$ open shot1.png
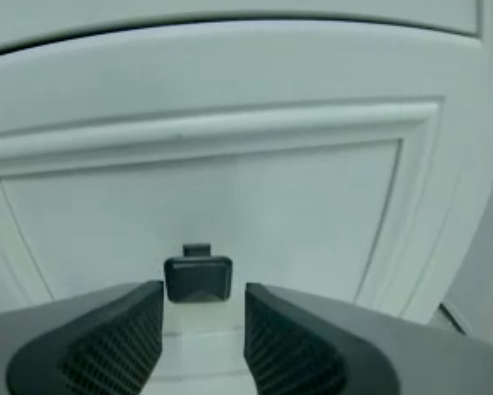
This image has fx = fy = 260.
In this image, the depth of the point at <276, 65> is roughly 10.9 centimeters.
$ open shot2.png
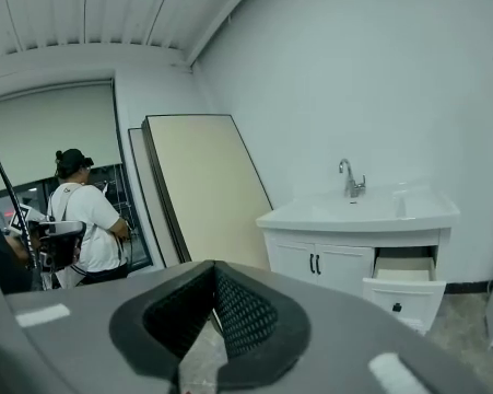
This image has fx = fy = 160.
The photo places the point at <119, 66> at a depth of 118.2 centimeters.
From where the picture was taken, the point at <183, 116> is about 131.4 centimeters away.
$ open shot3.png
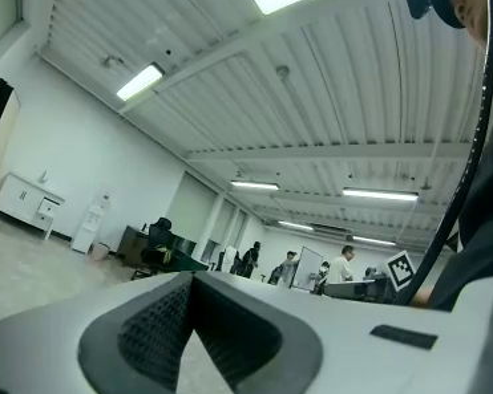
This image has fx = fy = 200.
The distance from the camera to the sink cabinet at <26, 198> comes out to 188.9 centimeters.
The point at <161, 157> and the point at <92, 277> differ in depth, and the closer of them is the point at <92, 277>.
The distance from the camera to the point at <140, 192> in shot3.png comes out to 403.8 centimeters.
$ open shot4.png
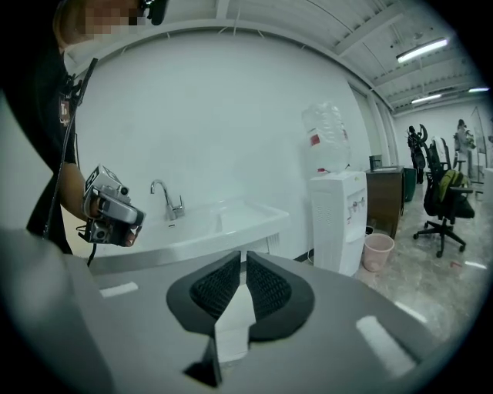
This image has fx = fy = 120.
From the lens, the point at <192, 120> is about 71.8 centimeters away.
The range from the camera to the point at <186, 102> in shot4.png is 69.1 centimeters.
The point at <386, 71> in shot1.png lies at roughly 12.1 centimeters from the camera.
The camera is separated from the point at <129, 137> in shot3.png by 365.6 centimeters.
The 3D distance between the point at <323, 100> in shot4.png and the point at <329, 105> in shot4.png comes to 87.7 centimeters.
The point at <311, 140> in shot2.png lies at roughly 121.3 centimeters from the camera.
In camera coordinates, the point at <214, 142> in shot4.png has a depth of 76.5 centimeters.
